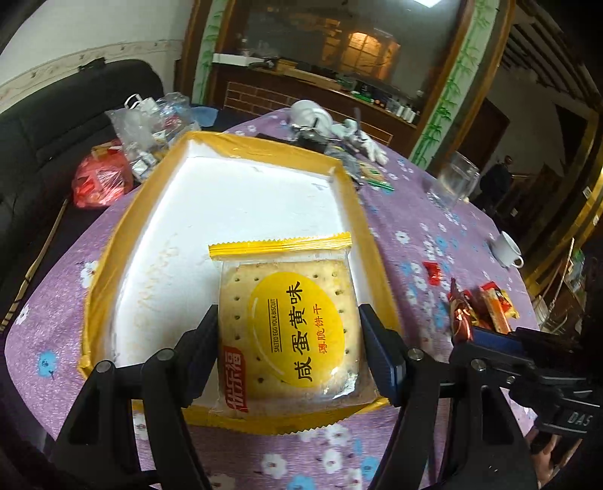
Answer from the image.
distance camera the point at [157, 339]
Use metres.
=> 0.147 meters
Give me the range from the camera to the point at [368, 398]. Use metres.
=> 0.087 meters
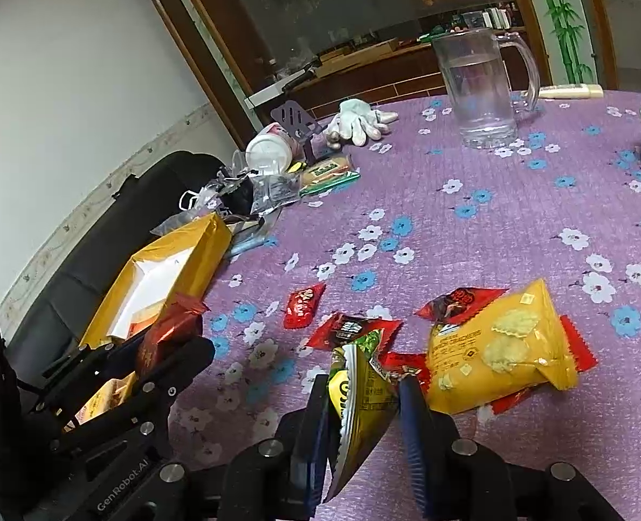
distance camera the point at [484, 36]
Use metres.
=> 0.279 meters
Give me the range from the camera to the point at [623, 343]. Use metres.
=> 0.124 meters
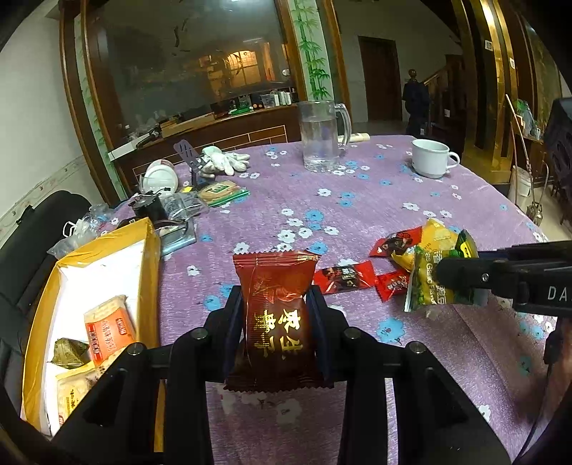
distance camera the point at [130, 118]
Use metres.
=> 1.140 meters
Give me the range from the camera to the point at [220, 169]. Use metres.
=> 0.496 meters
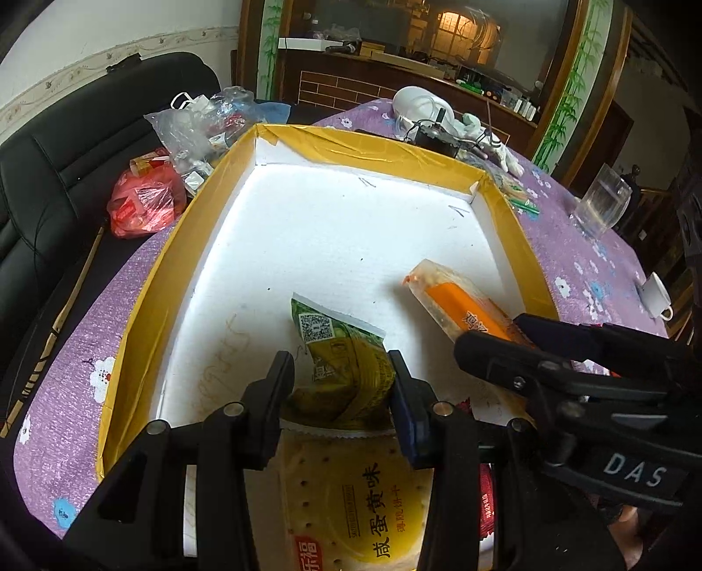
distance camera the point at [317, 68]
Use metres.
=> 0.917 meters
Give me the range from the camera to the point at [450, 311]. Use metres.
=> 0.121 meters
